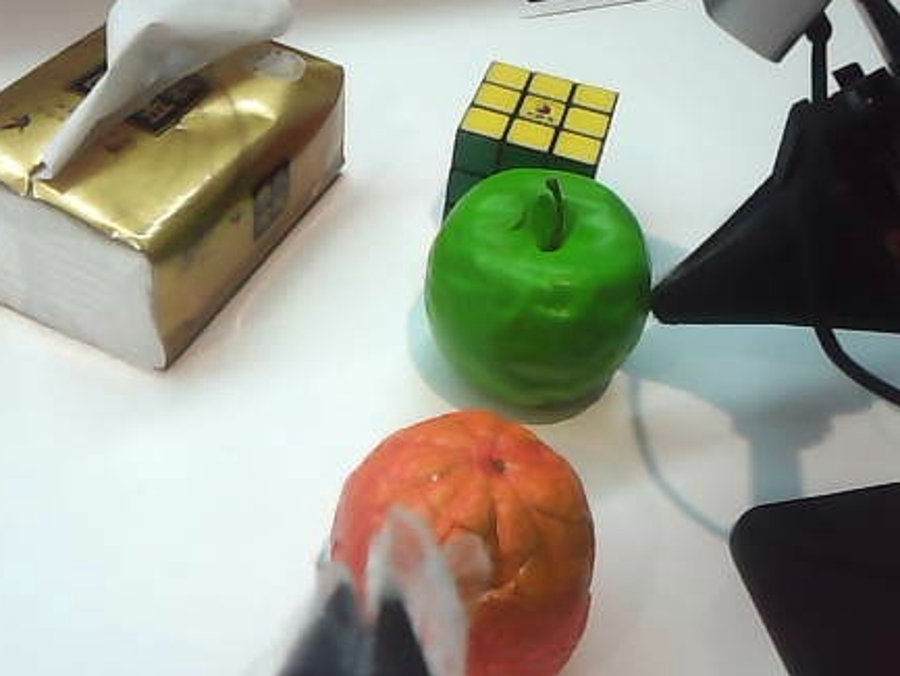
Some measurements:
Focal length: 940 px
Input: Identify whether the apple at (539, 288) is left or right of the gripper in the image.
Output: Right
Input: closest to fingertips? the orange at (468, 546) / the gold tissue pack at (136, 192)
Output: The orange
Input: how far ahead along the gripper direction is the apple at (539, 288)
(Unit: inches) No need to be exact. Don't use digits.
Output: Seven inches
